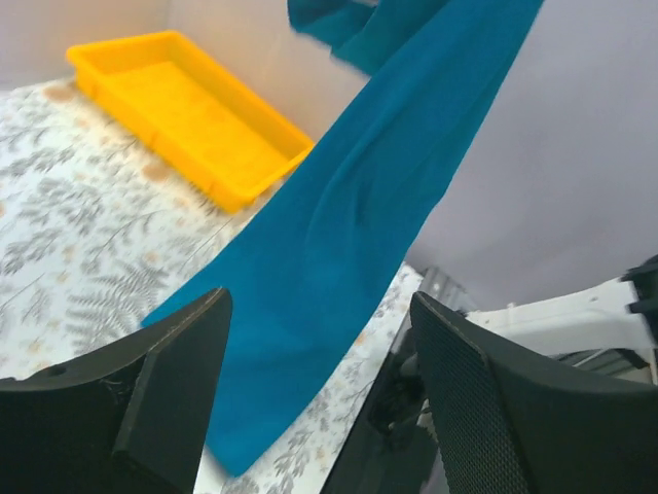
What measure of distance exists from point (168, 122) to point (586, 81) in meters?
0.671

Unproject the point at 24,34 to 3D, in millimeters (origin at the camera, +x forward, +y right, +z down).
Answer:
(595, -443, -322)

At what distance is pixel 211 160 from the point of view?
2.345 feet

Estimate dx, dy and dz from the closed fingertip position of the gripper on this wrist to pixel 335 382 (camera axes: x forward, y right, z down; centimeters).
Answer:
(42.1, 2.2, 16.8)

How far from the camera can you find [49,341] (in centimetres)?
43.1

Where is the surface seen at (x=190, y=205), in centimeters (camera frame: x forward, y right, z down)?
(63.4, -20.5, -7.1)

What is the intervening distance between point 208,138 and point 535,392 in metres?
0.761

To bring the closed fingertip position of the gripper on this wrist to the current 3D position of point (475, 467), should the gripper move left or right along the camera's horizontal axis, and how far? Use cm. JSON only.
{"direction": "right", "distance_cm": 3.5}

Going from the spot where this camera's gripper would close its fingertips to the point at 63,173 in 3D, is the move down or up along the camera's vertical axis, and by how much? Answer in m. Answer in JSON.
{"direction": "up", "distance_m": 0.126}

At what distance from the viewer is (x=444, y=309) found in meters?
0.120

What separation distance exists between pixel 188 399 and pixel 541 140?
0.689 meters

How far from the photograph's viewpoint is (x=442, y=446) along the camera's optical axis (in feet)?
0.360

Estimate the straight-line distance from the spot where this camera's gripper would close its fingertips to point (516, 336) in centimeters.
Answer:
40.0

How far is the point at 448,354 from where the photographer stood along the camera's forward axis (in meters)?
0.104

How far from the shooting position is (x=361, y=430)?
0.546 meters

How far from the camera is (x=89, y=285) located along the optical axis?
0.487 m

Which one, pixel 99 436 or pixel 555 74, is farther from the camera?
pixel 555 74

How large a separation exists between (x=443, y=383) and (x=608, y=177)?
26.58 inches

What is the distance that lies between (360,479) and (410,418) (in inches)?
4.86

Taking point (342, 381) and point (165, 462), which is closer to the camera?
point (165, 462)

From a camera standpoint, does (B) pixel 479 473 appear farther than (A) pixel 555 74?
No

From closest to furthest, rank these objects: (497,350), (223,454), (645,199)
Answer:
(497,350), (223,454), (645,199)

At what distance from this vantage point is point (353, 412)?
0.556 metres

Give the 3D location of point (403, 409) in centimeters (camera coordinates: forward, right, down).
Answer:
(59.1, 12.2, 23.3)

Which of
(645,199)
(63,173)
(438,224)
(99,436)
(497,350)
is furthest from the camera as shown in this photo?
(438,224)

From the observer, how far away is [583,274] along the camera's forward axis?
2.344 feet

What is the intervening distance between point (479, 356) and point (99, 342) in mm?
475
